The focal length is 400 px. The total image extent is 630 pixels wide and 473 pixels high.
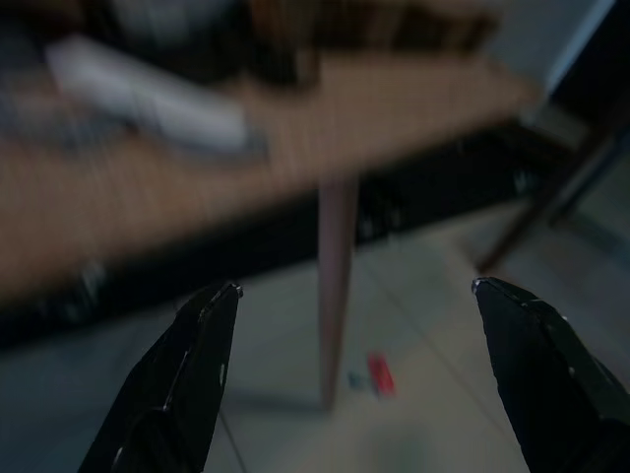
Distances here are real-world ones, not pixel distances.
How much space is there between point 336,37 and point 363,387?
783 mm

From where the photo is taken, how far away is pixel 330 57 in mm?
349

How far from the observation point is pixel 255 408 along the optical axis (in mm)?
841

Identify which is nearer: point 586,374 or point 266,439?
point 586,374

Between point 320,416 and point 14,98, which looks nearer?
point 14,98

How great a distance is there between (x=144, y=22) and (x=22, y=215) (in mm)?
160

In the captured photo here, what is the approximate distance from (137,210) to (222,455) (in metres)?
0.763

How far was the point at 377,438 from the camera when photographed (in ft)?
2.806

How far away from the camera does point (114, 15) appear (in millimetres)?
240

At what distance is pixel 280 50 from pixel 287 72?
2.5 centimetres

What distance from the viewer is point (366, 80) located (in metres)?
0.337

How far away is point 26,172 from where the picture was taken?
0.534 ft

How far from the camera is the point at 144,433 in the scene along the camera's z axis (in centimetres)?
6.4

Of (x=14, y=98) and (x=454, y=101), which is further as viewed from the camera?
(x=454, y=101)

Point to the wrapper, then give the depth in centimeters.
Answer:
[381, 372], 95.7 centimeters

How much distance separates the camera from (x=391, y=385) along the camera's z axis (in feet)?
3.092

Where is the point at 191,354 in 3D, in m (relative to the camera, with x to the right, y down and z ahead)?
(-0.024, 0.022, 0.075)

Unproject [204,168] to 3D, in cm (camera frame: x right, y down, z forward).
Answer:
(-5.5, -3.2, 19.3)
